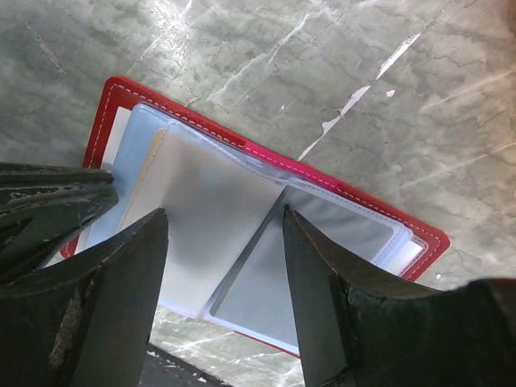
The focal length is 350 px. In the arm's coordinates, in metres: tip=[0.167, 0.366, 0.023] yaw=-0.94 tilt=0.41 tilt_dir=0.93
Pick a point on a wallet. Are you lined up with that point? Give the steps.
Wallet: at (224, 189)
Going straight down, the gripper lands at: (226, 212)
Error right in the image ≈ -0.001 m
Error up in the image ≈ 0.013 m
Image right, in the arm's axes = (cos(yaw), sin(yaw)) = (cos(-0.94), sin(-0.94)) = (0.590, -0.808)
Image up, in the arm's axes = (-sin(yaw), cos(yaw)) = (0.808, 0.590)
Move = error right · image right + error up · image up = -0.001 · (0.590, -0.808) + 0.013 · (0.808, 0.590) = (0.010, 0.008) m
New position = tip + move = (0.167, 0.366) + (0.010, 0.008) = (0.177, 0.374) m
Distance to move = √(0.010² + 0.008²) = 0.013 m
Lined up (within 0.02 m)? 0.013 < 0.02, so yes
